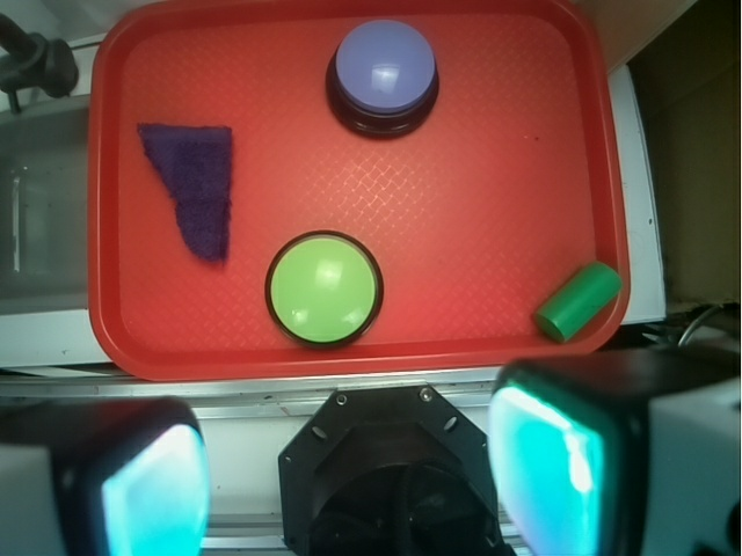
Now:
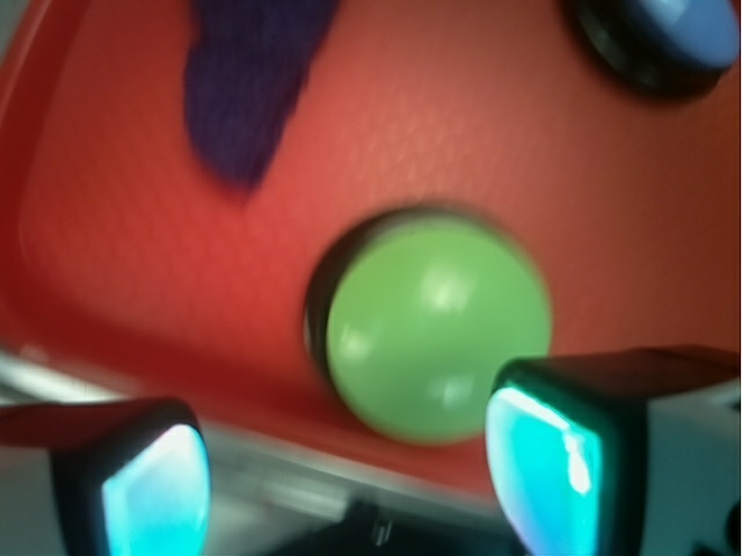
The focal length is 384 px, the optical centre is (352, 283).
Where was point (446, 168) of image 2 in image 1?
[311, 213]
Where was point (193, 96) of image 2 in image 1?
[183, 230]
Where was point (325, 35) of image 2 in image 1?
[231, 178]
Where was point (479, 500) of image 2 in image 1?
[391, 366]
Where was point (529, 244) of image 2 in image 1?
[367, 231]
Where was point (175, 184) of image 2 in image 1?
[189, 272]
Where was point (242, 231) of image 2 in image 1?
[227, 281]
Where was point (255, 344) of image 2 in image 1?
[253, 333]
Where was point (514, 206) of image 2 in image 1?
[351, 216]
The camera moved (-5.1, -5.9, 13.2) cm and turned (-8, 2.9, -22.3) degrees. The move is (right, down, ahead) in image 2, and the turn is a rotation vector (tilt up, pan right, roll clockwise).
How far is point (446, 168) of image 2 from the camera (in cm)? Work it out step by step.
Same point in image 1: (311, 213)
Lens distortion: small
Corrected for the turn = (311, 213) rotated by (8, -2.9, 22.3) degrees = (331, 142)
Parallax in x = 331 - 446 = -115 px
Pixels from centre = 331 - 352 = -21 px
Depth = (focal length * move right - pixels from centre * move ahead) / parallax = (384 * (-5.1) - (-21) * 13.2) / (-115) = (-1958.4 - (-277.2)) / (-115) = -1681.2 / (-115) = 14.6 cm
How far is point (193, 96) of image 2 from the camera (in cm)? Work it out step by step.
Same point in image 1: (183, 230)
Lens distortion: small
Corrected for the turn = (183, 230) rotated by (8, -2.9, 22.3) degrees = (198, 104)
Parallax in y = 104 - 96 = 8 px, too small to triangulate
Estimated depth ≈ 12.2 cm
